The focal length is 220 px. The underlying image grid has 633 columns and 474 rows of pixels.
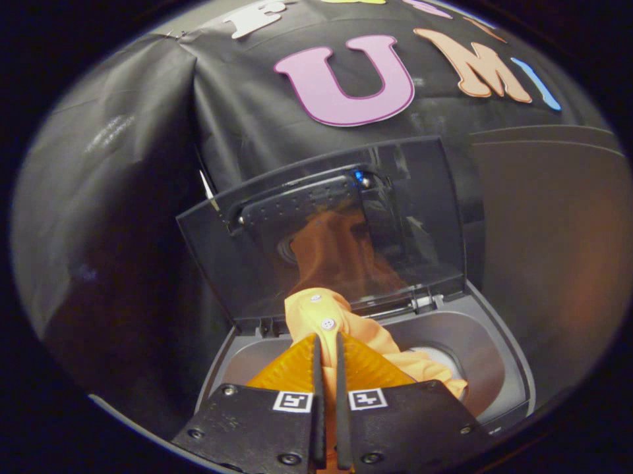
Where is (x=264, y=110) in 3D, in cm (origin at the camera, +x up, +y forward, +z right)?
(34.0, 41.5, -12.9)

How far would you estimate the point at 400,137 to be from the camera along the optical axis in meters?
0.393

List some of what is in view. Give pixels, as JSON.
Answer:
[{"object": "orange buttoned garment", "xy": [333, 316]}, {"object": "dark panel", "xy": [557, 251]}, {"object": "tub floor", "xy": [442, 359]}, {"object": "small grey washing machine", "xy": [514, 389]}]

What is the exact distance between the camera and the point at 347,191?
22.0 centimetres

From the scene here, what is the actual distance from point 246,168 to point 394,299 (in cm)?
43.7

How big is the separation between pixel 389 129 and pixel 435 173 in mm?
266

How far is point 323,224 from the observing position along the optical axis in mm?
238

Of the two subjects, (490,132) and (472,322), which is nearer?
(490,132)

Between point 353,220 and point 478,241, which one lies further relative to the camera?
point 478,241

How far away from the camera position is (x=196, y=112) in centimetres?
38.4

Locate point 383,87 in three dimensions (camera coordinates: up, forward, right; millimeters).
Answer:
(380, 344, 136)

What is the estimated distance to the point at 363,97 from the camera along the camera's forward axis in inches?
14.41

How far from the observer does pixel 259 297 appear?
28.8 cm

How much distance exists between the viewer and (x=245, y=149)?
17.70 inches

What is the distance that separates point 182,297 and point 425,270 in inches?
16.78

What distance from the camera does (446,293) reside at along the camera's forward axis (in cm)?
23.5

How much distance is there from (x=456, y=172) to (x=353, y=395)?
507mm

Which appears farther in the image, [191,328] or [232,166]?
[232,166]
